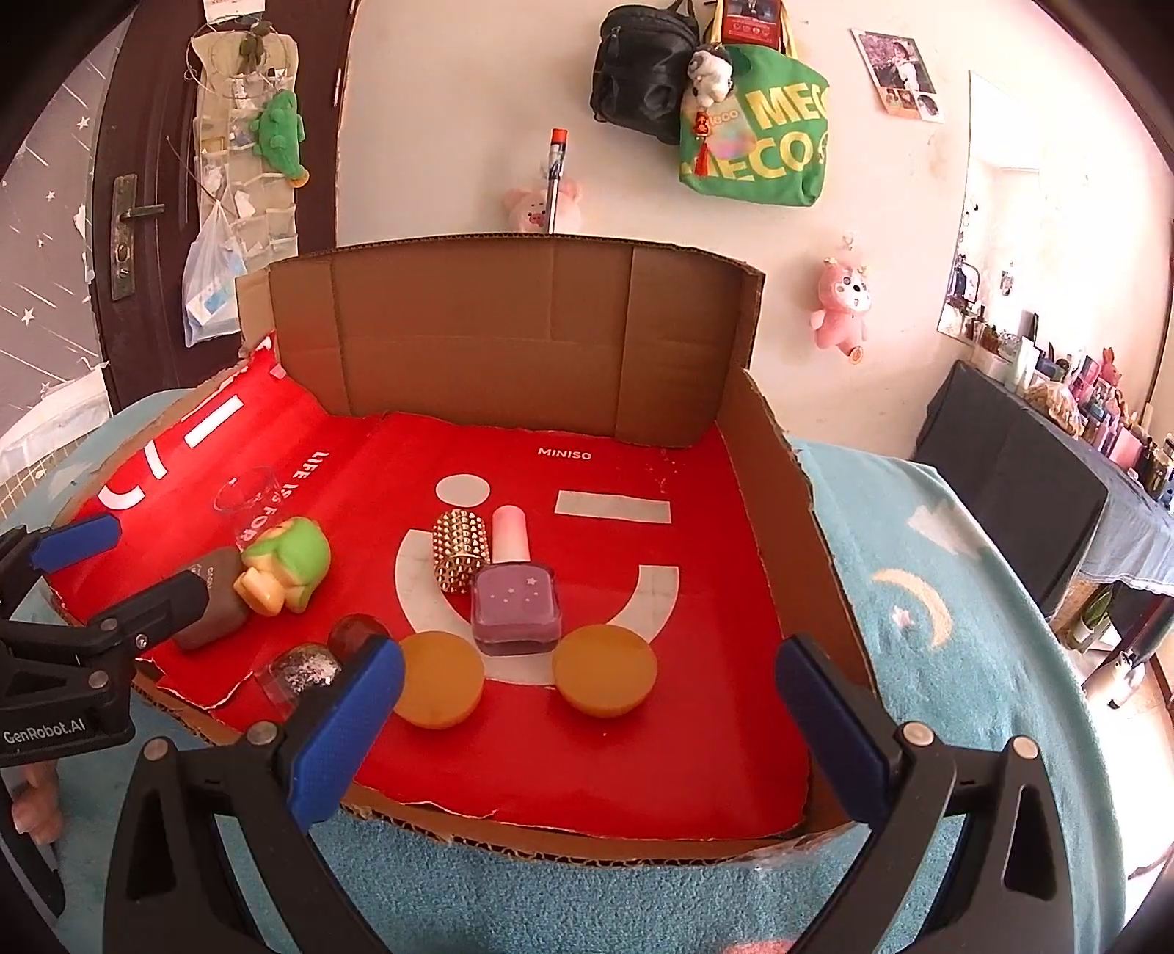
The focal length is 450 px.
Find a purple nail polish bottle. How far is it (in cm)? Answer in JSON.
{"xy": [514, 595], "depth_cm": 17.1}
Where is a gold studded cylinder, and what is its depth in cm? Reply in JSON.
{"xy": [461, 551], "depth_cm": 18.6}
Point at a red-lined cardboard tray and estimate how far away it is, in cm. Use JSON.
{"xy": [720, 720], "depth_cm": 14.9}
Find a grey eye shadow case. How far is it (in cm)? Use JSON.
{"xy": [213, 599], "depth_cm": 14.5}
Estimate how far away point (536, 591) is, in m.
0.173
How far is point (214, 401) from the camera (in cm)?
23.0
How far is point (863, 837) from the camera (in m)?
0.109
